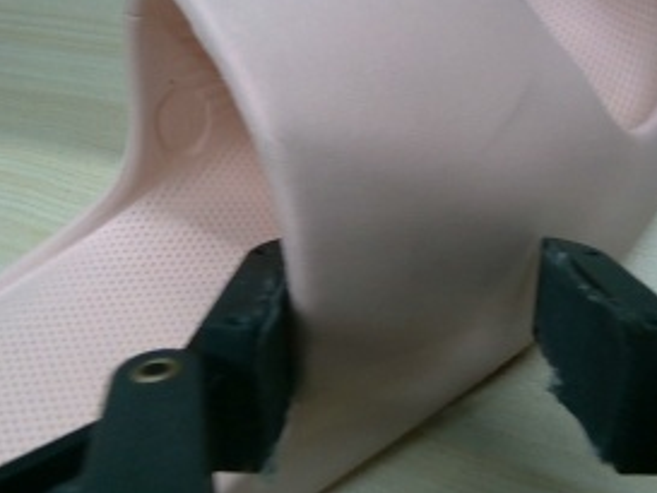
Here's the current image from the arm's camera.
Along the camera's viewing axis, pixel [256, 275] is 8.9 cm out.
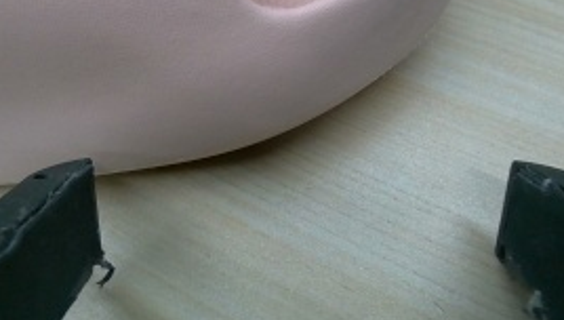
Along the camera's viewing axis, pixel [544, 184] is 7.9 cm out.
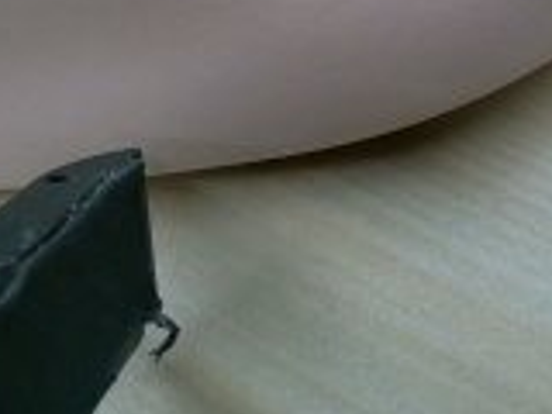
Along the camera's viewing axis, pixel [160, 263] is 12.4 cm out.
